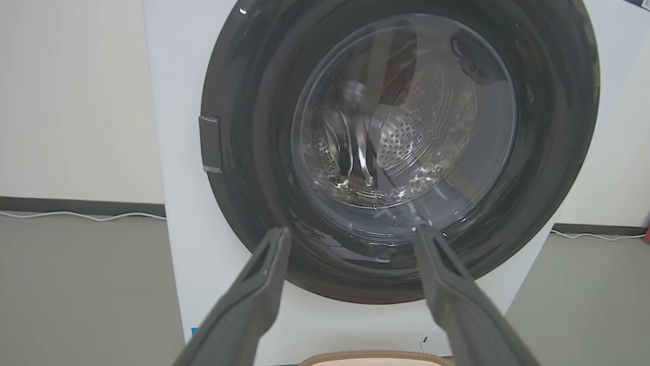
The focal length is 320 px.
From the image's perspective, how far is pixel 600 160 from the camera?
887 millimetres

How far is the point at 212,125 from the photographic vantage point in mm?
325

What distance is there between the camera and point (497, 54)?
34.3 centimetres

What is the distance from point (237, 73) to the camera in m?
0.304

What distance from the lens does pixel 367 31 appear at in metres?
0.325

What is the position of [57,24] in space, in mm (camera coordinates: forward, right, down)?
(723, -584, -348)

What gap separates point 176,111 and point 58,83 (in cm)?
67.7

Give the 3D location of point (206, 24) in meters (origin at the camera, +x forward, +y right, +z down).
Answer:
(0.304, -0.109, -0.147)

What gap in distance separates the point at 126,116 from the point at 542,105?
90.1 cm

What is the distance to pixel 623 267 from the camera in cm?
86.4

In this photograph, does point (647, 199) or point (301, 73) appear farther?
point (647, 199)

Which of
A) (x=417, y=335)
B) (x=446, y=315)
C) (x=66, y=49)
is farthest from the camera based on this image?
(x=66, y=49)

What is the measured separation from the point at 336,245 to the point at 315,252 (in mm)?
30

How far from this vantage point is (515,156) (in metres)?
0.385

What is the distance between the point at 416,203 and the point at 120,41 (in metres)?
0.751

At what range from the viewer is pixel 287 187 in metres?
0.385

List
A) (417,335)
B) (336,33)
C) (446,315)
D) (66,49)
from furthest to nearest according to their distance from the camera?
1. (66,49)
2. (417,335)
3. (336,33)
4. (446,315)

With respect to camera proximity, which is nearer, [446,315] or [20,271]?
[446,315]

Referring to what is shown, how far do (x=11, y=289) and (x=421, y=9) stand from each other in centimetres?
90.8

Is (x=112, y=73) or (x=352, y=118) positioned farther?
(x=112, y=73)

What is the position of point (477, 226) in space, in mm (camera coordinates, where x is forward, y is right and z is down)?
(407, 207, 60)

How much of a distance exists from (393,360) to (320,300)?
0.454ft

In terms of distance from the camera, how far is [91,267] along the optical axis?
73.7 cm
